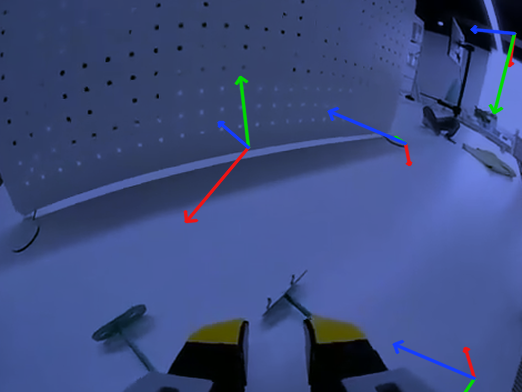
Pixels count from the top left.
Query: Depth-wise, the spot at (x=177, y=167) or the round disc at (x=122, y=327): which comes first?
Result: the round disc at (x=122, y=327)
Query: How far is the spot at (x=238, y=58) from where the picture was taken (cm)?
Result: approximately 24.2 cm
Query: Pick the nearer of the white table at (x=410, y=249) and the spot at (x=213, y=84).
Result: the white table at (x=410, y=249)
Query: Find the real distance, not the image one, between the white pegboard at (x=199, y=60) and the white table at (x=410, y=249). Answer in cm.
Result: approximately 29.9 cm
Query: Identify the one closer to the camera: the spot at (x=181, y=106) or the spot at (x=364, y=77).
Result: the spot at (x=181, y=106)
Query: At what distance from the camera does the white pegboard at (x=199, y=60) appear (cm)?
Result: approximately 22.1 cm
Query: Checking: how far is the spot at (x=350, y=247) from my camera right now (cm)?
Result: approximately 19.8 cm
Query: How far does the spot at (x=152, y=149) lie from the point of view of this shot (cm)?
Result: approximately 25.0 cm
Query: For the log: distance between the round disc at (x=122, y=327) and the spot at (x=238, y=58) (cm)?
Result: approximately 28.2 cm
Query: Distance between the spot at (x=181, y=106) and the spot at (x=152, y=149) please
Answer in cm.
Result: approximately 6.0 cm
